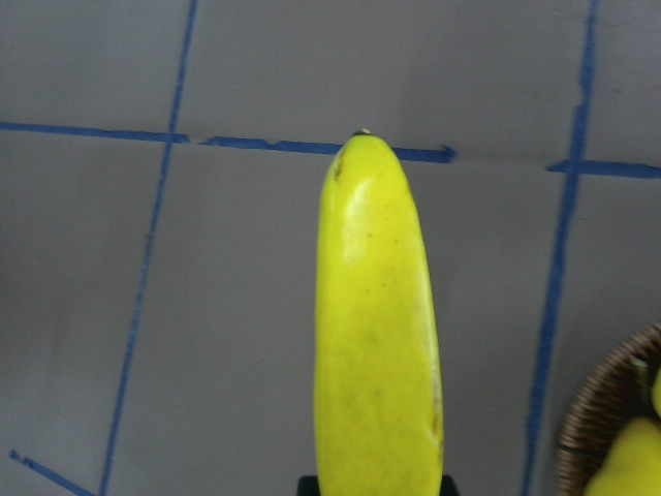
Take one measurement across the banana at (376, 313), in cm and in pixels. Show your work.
True span ~ 3.4 cm
Endpoints: (316, 313), (433, 313)
Span in pixels = 433 - 316 = 117 px
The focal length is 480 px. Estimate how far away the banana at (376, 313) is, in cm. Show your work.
Distance = focal length * true span / span in pixels = 480 * 3.4 / 117 = 13.9 cm
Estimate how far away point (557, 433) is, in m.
0.34
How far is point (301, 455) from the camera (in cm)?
41.9
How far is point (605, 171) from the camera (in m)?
0.34
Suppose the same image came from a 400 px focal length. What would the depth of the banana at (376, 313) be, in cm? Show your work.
Distance = focal length * true span / span in pixels = 400 * 3.4 / 117 = 11.6 cm
